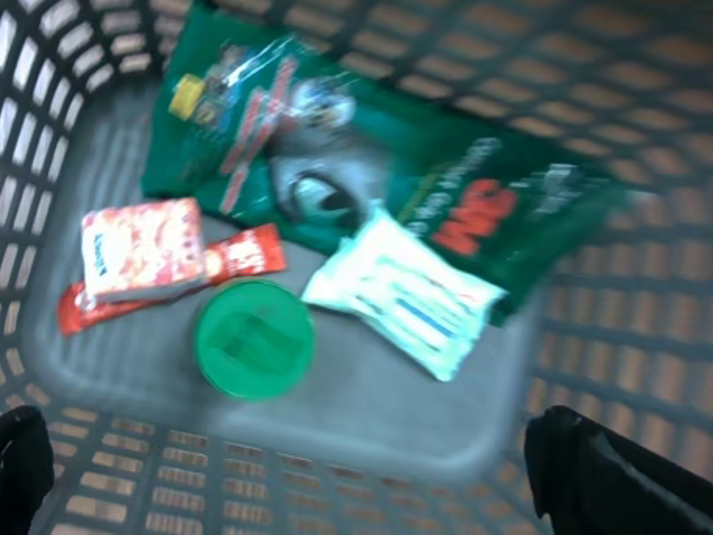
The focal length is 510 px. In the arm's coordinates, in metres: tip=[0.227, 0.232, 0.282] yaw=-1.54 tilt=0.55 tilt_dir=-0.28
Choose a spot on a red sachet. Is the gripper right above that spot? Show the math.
Red sachet: pixel (248, 255)
Spot straight below the gripper: (233, 339)
Gap right in the picture ≈ 0.014 m
Gap up in the picture ≈ 0.050 m
Picture right, in the arm's axes = (cos(yaw), sin(yaw)) = (cos(-1.54), sin(-1.54)) = (0.031, -1.000)
Picture up, in the arm's axes = (-sin(yaw), cos(yaw)) = (1.000, 0.031)
Move = gap right * picture right + gap up * picture up = 0.014 * (0.031, -1.000) + 0.050 * (1.000, 0.031) = (0.050, -0.012) m
New position = tip + move = (0.227, 0.232) + (0.050, -0.012) = (0.277, 0.220) m
Length of the move = sqrt(0.050^2 + (-0.012)^2) = 0.051 m
Lined up (within 0.02 m)? 0.051 >= 0.02, so no
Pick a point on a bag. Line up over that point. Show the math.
Bag: pixel (292, 144)
Spot straight below the gripper: (233, 339)
Gap right in the picture ≈ 0.033 m
Gap up in the picture ≈ 0.113 m
Picture right, in the arm's axes = (cos(yaw), sin(yaw)) = (cos(-1.54), sin(-1.54)) = (0.031, -1.000)
Picture up, in the arm's axes = (-sin(yaw), cos(yaw)) = (1.000, 0.031)
Move = gap right * picture right + gap up * picture up = 0.033 * (0.031, -1.000) + 0.113 * (1.000, 0.031) = (0.114, -0.029) m
New position = tip + move = (0.227, 0.232) + (0.114, -0.029) = (0.341, 0.203) m
Length of the move = sqrt(0.114^2 + (-0.029)^2) = 0.118 m
Lined up before moving (within 0.02 m)? 0.118 >= 0.02, so no
